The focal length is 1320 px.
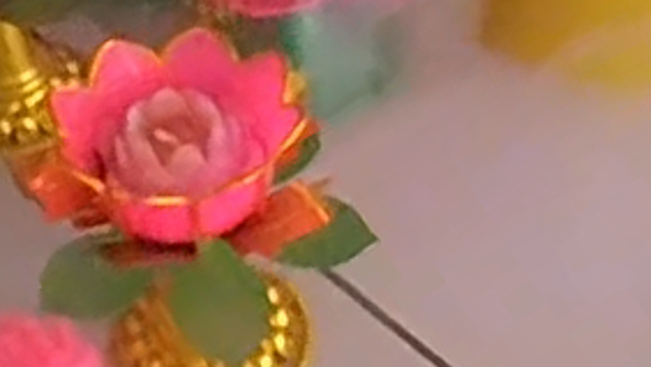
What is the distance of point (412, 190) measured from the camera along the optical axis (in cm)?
52.0

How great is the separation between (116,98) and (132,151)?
0.68 inches

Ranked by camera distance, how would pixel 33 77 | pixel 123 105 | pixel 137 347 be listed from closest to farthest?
pixel 123 105 → pixel 137 347 → pixel 33 77

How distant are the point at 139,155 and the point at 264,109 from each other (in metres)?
0.044

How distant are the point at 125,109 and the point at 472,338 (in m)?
0.211

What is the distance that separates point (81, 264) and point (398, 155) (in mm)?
176

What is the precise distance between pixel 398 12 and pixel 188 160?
0.519ft

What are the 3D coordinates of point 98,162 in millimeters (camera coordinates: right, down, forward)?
(-65, -6, 373)

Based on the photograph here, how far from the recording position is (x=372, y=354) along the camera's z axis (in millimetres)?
432

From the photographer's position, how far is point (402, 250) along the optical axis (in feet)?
1.728

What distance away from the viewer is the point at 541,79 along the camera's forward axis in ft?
1.705

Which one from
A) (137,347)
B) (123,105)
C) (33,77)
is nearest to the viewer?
(123,105)

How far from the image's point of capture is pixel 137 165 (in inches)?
14.46

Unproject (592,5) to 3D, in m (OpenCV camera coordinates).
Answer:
(0.102, -0.069, 0.519)

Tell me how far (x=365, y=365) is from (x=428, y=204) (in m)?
0.106

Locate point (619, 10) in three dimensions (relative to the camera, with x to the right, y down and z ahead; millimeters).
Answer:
(112, -67, 516)

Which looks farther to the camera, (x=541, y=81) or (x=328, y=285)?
(x=541, y=81)

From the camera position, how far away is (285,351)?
42.3cm

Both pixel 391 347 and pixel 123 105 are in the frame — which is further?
pixel 391 347

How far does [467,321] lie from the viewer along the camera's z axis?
1.739ft

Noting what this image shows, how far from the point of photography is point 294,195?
38.8cm

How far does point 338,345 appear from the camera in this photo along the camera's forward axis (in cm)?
43.2

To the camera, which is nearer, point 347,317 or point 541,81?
point 347,317
